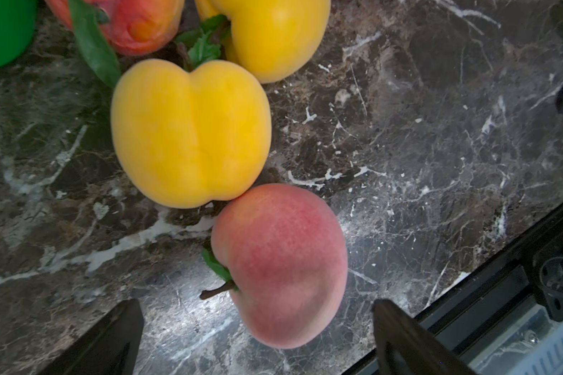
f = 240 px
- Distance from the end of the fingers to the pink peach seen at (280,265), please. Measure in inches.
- 0.8 inches
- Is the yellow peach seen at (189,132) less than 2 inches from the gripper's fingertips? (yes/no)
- No
